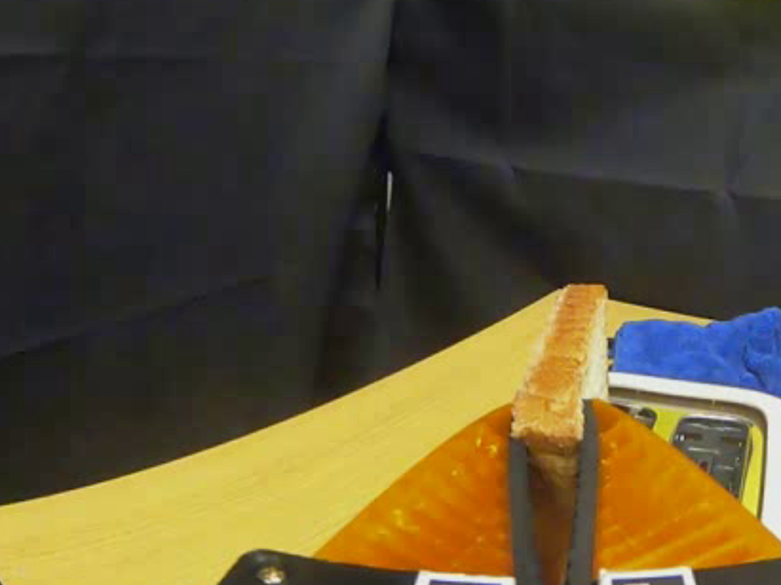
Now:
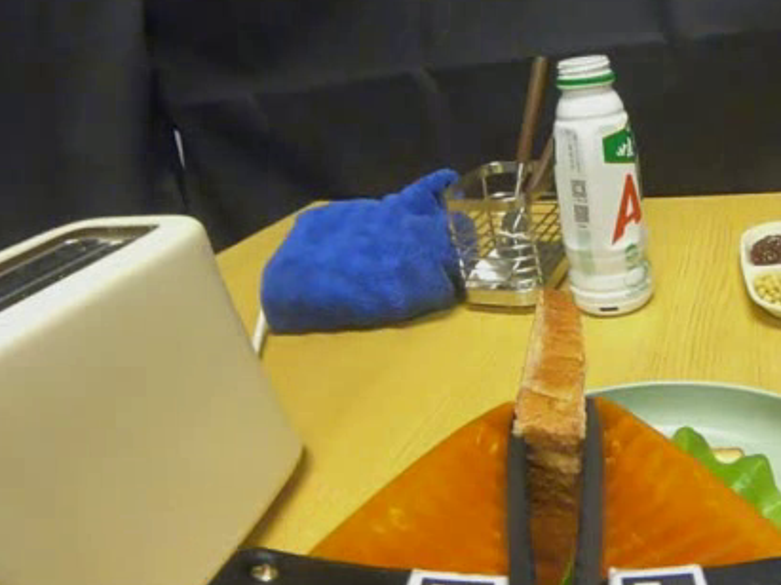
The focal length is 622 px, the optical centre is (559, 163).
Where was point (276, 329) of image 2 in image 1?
hidden
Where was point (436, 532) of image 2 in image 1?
on the gripper
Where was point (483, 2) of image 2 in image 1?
out of view
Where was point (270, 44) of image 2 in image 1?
[549, 121]
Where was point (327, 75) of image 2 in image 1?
[611, 168]
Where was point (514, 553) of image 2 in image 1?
on the gripper
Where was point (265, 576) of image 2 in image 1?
on the gripper
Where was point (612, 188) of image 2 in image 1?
out of view
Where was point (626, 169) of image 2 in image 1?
out of view
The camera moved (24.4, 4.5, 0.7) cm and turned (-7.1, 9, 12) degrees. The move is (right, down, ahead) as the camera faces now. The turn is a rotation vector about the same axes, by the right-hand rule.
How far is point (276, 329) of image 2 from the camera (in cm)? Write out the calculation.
In image 1: hidden, so can't triangulate
Depth ~ 42.6 cm
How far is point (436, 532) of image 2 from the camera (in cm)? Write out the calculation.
In image 1: it moves with the camera, so can't triangulate
Depth ~ 8.3 cm
